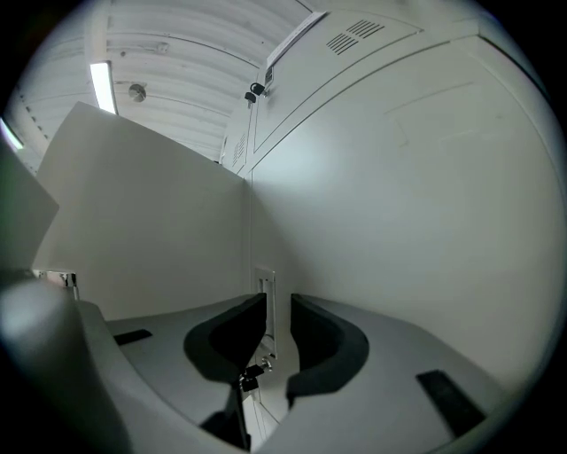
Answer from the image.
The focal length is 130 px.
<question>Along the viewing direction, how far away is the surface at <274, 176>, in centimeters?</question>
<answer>approx. 14.6 centimeters</answer>
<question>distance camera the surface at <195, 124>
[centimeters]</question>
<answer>approx. 136.9 centimeters</answer>
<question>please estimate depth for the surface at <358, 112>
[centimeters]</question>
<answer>approx. 6.9 centimeters</answer>
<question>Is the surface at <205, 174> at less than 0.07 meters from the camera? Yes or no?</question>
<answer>no</answer>
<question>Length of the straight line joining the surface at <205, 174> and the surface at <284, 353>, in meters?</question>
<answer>approx. 0.236 meters</answer>
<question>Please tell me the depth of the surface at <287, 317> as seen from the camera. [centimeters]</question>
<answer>approx. 11.9 centimeters</answer>
